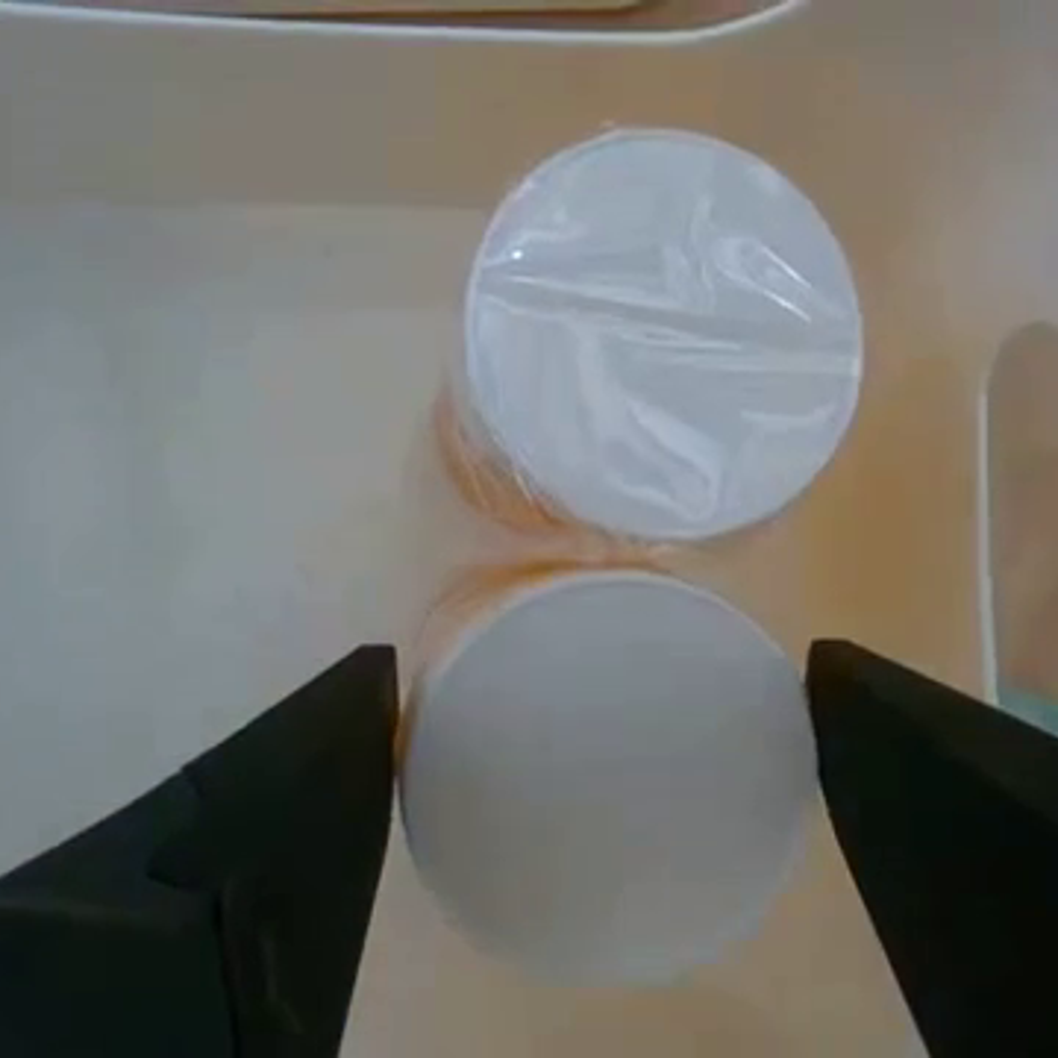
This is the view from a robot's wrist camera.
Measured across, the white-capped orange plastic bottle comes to 4.2 cm.
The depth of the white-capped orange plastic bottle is 9.2 cm.
